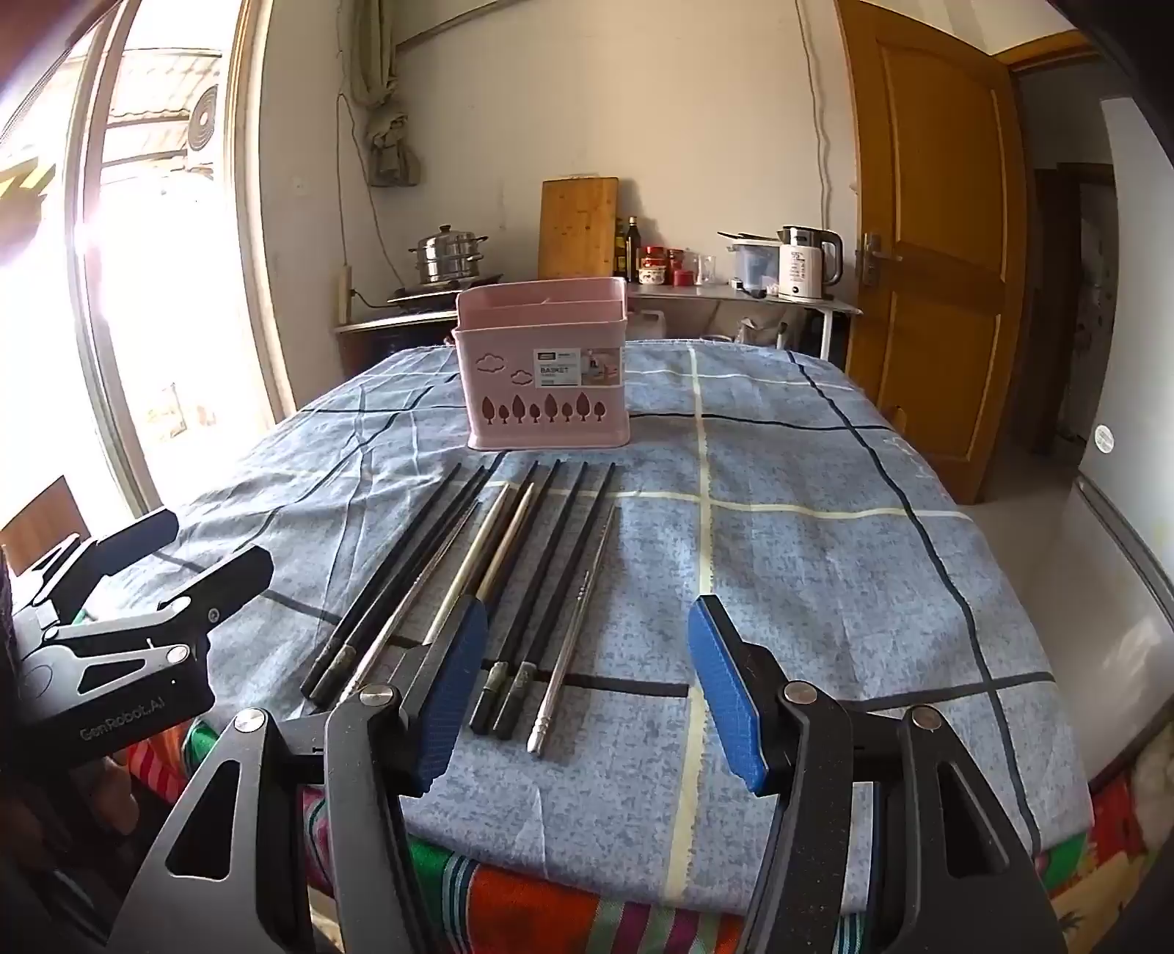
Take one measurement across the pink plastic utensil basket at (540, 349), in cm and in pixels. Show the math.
Real size ≈ 13.8 cm
Edges: (459, 366), (622, 362)
Size in pixels = √((622 − 459)² + (366 − 362)²) = 163 px
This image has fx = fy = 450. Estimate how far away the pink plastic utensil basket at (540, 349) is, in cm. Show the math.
Depth = focal length × real size ÷ size in pixels = 450 × 13.8 ÷ 163 = 38.1 cm
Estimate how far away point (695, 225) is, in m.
1.49
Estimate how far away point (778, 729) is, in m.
0.07
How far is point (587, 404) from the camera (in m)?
0.38
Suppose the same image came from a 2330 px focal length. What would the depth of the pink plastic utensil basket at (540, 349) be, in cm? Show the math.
Depth = focal length × real size ÷ size in pixels = 2330 × 13.8 ÷ 163 = 197.3 cm
